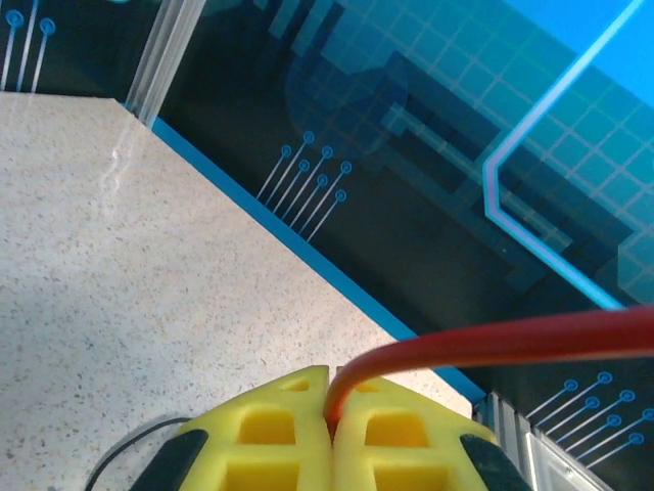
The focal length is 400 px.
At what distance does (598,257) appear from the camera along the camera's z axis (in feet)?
1.646

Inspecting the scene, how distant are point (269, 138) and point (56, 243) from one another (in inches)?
13.74

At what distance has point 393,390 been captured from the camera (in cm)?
7.8

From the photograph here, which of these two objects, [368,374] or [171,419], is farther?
[171,419]

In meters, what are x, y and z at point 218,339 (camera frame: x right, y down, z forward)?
(-0.104, 0.090, 0.379)

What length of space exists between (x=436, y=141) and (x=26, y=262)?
47.4 centimetres

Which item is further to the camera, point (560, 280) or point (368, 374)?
point (560, 280)

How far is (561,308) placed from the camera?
53.4 cm

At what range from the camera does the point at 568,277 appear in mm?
521

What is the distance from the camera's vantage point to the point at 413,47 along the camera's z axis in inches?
20.26

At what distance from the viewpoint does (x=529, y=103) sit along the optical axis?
19.07 inches

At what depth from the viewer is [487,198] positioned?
1.743 feet

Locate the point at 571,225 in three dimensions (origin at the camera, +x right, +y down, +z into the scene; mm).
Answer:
(312, -25, 503)

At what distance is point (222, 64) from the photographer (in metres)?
0.617

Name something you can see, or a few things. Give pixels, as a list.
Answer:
- red cable (491, 343)

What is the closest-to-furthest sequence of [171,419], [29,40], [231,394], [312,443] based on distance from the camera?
[312,443] → [171,419] → [231,394] → [29,40]

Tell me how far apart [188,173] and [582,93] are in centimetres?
52.0

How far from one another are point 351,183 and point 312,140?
0.087 m
